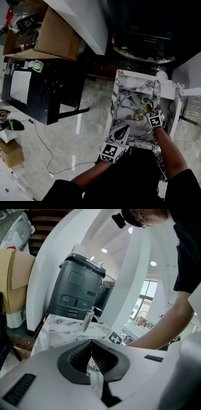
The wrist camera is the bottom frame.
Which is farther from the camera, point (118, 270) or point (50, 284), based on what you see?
point (118, 270)

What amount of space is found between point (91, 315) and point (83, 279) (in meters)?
0.45

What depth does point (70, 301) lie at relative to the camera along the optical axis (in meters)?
0.58

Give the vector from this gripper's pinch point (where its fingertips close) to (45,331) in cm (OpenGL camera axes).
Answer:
(-19.7, -3.3, -5.3)

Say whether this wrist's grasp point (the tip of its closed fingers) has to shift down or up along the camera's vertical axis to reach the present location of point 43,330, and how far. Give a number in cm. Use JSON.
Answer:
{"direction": "down", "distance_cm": 2.9}

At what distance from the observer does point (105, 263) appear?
432.0cm

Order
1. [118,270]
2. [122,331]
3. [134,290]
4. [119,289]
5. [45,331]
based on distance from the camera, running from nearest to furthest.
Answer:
[45,331] < [134,290] < [119,289] < [122,331] < [118,270]

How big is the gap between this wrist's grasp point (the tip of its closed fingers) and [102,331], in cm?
37.2

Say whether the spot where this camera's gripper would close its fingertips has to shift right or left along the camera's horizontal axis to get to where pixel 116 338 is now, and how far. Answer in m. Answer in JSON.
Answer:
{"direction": "right", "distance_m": 0.077}

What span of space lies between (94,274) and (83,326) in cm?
57.7

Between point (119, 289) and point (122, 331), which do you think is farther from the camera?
point (122, 331)

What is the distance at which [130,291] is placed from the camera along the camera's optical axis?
523 mm

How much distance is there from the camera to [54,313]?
53.7 centimetres

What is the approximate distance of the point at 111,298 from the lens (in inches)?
27.16

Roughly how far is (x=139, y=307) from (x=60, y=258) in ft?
20.18

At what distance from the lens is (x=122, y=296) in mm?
565

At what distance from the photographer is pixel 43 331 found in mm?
155

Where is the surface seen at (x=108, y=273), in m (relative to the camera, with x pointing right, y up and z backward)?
(0.761, 3.064, -4.690)

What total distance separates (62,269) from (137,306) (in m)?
6.15

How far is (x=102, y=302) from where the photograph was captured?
3.486 feet

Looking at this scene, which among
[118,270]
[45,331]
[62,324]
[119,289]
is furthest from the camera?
[118,270]

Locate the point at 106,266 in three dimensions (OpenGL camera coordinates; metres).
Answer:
(0.590, 3.652, -4.476)

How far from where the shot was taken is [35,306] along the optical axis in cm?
37.8

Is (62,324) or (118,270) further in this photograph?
(118,270)

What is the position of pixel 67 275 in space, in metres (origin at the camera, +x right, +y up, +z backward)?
(-0.317, 0.342, -0.482)

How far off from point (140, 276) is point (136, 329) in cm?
78.5

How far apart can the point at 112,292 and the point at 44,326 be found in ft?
2.30
